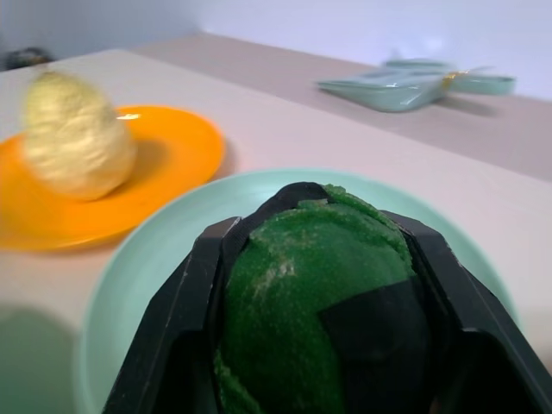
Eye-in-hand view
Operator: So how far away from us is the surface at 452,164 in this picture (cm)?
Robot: about 28.7 cm
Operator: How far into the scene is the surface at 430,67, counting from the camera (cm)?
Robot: about 43.9 cm
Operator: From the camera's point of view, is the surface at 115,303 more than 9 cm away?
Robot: yes
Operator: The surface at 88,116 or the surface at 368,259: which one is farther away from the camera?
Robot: the surface at 88,116
